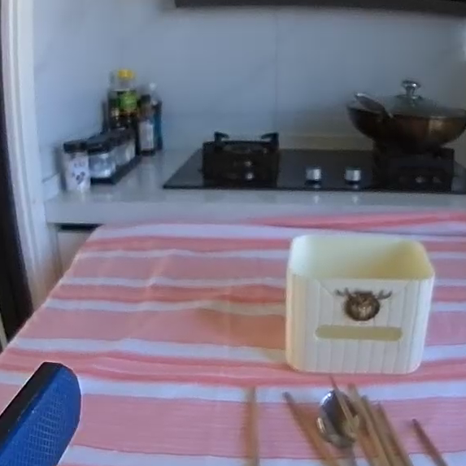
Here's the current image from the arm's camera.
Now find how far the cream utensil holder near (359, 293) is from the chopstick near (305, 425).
Around 147 millimetres.
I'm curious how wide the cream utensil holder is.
Around 154 millimetres.
